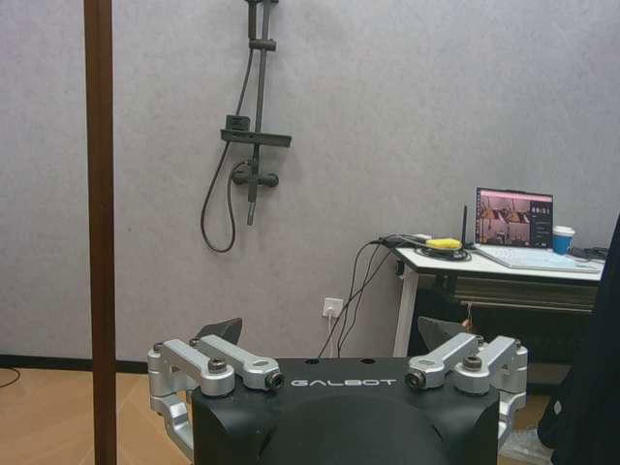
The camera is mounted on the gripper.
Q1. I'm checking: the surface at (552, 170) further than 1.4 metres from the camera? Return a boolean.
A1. True

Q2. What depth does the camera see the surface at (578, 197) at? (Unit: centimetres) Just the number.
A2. 172.5

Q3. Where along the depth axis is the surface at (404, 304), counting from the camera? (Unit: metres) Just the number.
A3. 1.523

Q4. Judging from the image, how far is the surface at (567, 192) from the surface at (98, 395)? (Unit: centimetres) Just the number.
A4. 194.9

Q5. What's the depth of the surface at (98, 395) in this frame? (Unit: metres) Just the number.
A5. 0.919

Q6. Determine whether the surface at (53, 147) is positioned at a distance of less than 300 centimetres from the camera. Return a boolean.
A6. True

